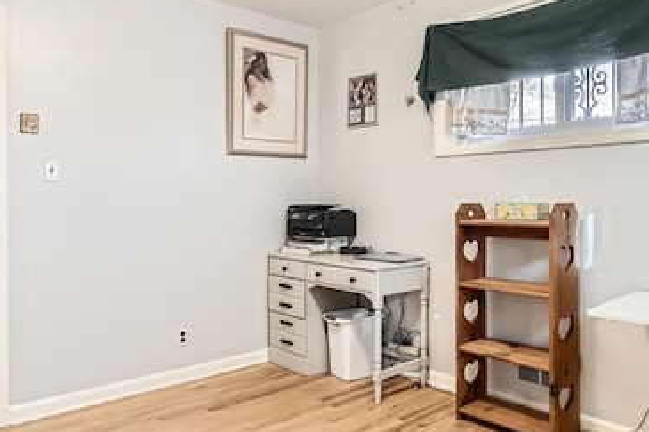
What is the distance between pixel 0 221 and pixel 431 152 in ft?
8.05

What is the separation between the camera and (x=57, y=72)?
9.04 ft

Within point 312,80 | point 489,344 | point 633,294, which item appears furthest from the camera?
point 312,80

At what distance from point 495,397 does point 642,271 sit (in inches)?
42.7

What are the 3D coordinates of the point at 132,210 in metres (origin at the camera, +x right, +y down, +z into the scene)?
(-1.16, -0.04, 3.06)

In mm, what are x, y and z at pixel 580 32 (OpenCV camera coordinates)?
(1235, -888, 2511)

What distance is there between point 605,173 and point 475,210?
0.66 meters

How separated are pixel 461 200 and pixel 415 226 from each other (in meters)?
0.39

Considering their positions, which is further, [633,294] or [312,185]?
[312,185]

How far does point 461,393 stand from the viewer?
2.81 meters

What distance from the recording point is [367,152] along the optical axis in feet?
12.0

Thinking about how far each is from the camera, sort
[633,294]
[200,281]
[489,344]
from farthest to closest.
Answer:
1. [200,281]
2. [489,344]
3. [633,294]

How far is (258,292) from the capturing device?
3.68 meters

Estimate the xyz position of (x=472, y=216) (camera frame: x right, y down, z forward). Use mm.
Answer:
(817, -4, 2899)

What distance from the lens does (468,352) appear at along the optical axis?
2.77 metres

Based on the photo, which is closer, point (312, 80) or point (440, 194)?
point (440, 194)

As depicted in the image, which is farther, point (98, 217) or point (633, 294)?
point (98, 217)

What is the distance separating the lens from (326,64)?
12.9 feet

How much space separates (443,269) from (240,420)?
1.47 metres

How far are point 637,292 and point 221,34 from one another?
283 cm

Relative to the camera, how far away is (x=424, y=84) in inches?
125

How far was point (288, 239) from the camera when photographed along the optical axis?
3.75m

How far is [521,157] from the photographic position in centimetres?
283
